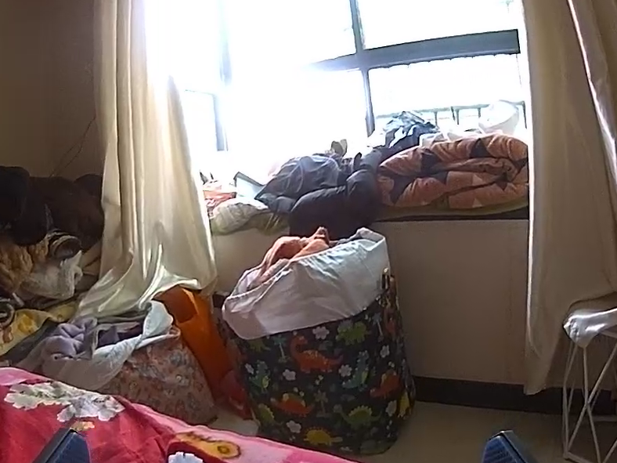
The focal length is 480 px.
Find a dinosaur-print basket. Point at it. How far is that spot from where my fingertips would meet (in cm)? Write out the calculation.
Where the fingertips would meet: at (290, 433), depth ≈ 12.9 cm
Dinosaur-print basket: at (331, 385), depth ≈ 131.0 cm
Forward = object depth - fingertip depth = 131.0 - 12.9 = 118.1 cm
Right of the fingertips ≈ 12.2 cm
Down from the fingertips ≈ 19.5 cm
Distance = √(forward² + right² + down²) = √(118.1² + 12.2² + 19.5²) = 120.3 cm
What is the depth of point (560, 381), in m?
1.256
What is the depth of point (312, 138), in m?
2.433
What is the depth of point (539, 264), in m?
1.182
